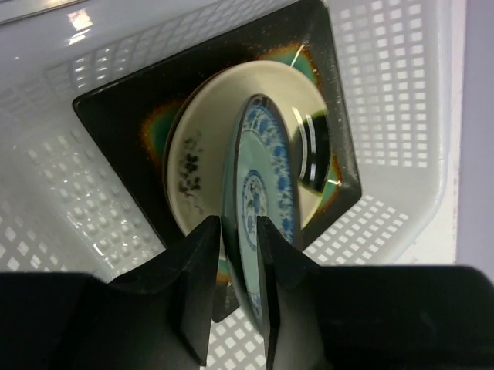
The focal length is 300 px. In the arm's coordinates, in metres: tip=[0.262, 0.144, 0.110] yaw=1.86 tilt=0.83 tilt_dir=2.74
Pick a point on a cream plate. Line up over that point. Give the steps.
Cream plate: pixel (201, 154)
Where the gripper would land: (237, 222)
Gap right in the image ≈ 0.010 m, ignoring height (the point only appears left of the landing spot because of the viewpoint)
Gap up in the image ≈ 0.024 m
Image right, in the arm's axes = (cos(yaw), sin(yaw)) = (cos(1.86), sin(1.86)) = (-0.285, 0.958)
Image up, in the arm's axes = (-sin(yaw), cos(yaw)) = (-0.958, -0.285)
Move = gap right * image right + gap up * image up = 0.010 * (-0.285, 0.958) + 0.024 * (-0.958, -0.285) = (-0.026, 0.003) m
Target = tip + move = (0.262, 0.144) + (-0.026, 0.003) = (0.236, 0.147) m
Distance to move = sqrt((-0.026)^2 + 0.003^2) = 0.026 m
Already lined up (within 0.02 m)? 0.026 >= 0.02, so no
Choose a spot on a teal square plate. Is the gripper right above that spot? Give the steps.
Teal square plate: pixel (116, 116)
Where the gripper would land: (237, 222)
Gap right in the image ≈ -0.036 m
Gap up in the image ≈ 0.049 m
Image right, in the arm's axes = (cos(yaw), sin(yaw)) = (cos(1.86), sin(1.86)) = (-0.285, 0.958)
Image up, in the arm's axes = (-sin(yaw), cos(yaw)) = (-0.958, -0.285)
Move = gap right * image right + gap up * image up = -0.036 * (-0.285, 0.958) + 0.049 * (-0.958, -0.285) = (-0.037, -0.048) m
Target = tip + move = (0.262, 0.144) + (-0.037, -0.048) = (0.225, 0.096) m
Distance to move = sqrt((-0.037)^2 + (-0.048)^2) = 0.061 m
Lined up (within 0.02 m)? 0.061 >= 0.02, so no
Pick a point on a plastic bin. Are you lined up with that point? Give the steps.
Plastic bin: pixel (386, 77)
Where the gripper would land: (237, 222)
Gap right in the image ≈ 0.192 m
Gap up in the image ≈ 0.077 m
Image right, in the arm's axes = (cos(yaw), sin(yaw)) = (cos(1.86), sin(1.86)) = (-0.285, 0.958)
Image up, in the arm's axes = (-sin(yaw), cos(yaw)) = (-0.958, -0.285)
Move = gap right * image right + gap up * image up = 0.192 * (-0.285, 0.958) + 0.077 * (-0.958, -0.285) = (-0.128, 0.162) m
Target = tip + move = (0.262, 0.144) + (-0.128, 0.162) = (0.134, 0.306) m
Distance to move = sqrt((-0.128)^2 + 0.162^2) = 0.206 m
Lined up (within 0.02 m)? 0.206 >= 0.02, so no
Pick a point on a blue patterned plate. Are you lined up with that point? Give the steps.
Blue patterned plate: pixel (266, 177)
Where the gripper would land: (237, 222)
Gap right in the image ≈ 0.051 m
Gap up in the image ≈ 0.006 m
Image right, in the arm's axes = (cos(yaw), sin(yaw)) = (cos(1.86), sin(1.86)) = (-0.285, 0.958)
Image up, in the arm's axes = (-sin(yaw), cos(yaw)) = (-0.958, -0.285)
Move = gap right * image right + gap up * image up = 0.051 * (-0.285, 0.958) + 0.006 * (-0.958, -0.285) = (-0.020, 0.047) m
Target = tip + move = (0.262, 0.144) + (-0.020, 0.047) = (0.242, 0.191) m
Distance to move = sqrt((-0.020)^2 + 0.047^2) = 0.051 m
Lined up (within 0.02 m)? 0.051 >= 0.02, so no
